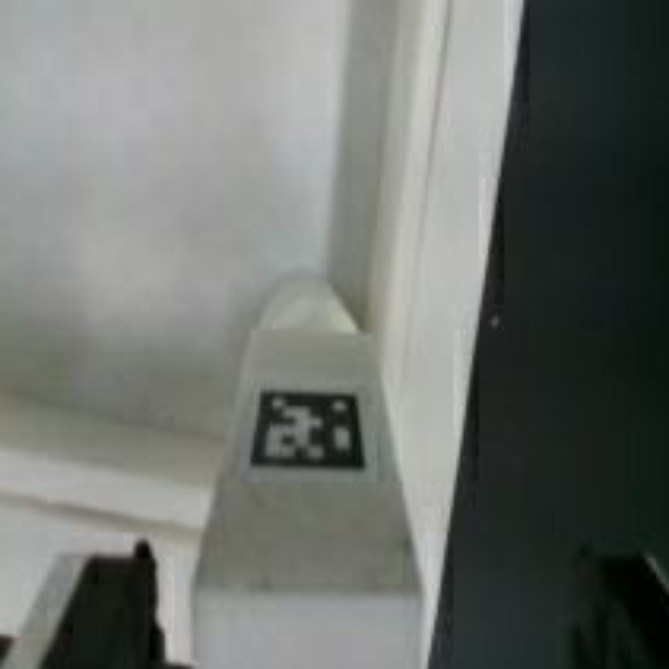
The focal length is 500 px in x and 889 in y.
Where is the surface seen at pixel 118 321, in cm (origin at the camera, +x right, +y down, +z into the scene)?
(-6.5, -0.2, 15.2)

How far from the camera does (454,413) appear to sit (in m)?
0.149

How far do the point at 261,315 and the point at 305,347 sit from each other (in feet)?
0.145

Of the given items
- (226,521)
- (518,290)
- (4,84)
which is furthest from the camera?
(518,290)

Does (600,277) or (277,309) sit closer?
(277,309)

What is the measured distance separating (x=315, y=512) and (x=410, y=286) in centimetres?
7.4

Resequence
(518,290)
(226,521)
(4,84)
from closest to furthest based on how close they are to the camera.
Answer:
(226,521), (4,84), (518,290)

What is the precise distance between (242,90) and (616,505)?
0.167 metres

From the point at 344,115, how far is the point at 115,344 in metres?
0.081

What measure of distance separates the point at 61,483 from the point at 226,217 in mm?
62

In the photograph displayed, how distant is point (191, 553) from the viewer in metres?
0.138

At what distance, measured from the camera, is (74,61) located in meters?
0.143

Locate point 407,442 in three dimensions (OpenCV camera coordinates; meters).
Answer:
(0.021, 0.018, 0.147)

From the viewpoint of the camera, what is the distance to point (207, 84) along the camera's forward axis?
0.493 feet

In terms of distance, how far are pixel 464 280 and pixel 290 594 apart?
0.095 metres

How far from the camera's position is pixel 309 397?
101 mm

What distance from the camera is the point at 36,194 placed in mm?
144

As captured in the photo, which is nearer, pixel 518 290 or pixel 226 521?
pixel 226 521

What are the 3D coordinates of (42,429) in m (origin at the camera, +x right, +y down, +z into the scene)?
(-0.080, 0.015, 0.138)

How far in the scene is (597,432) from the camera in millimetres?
193

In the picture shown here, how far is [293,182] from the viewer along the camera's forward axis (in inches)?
6.22

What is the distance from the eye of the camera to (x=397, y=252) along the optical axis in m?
0.140

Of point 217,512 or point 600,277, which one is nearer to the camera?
point 217,512
